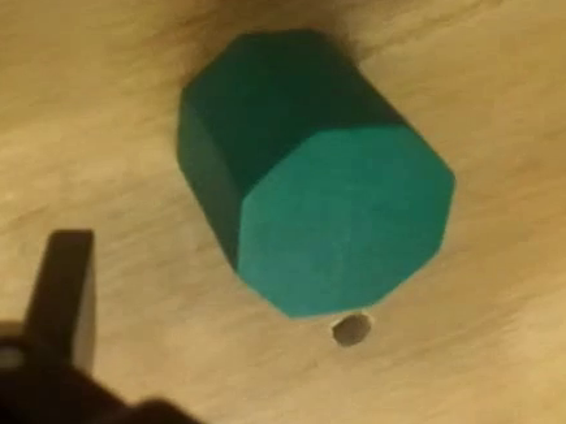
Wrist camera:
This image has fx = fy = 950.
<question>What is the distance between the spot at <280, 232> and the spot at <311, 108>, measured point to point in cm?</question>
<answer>2.0 cm</answer>
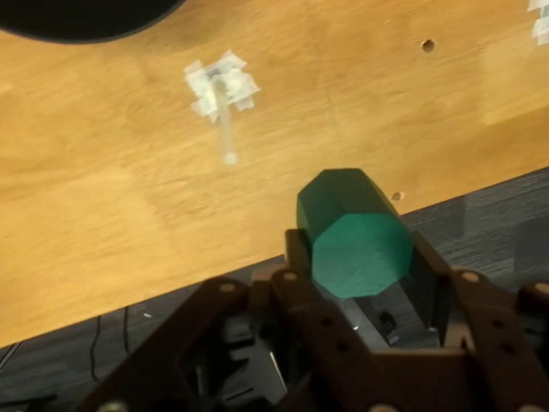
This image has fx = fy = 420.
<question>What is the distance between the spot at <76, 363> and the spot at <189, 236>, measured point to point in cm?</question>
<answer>155.1 cm</answer>
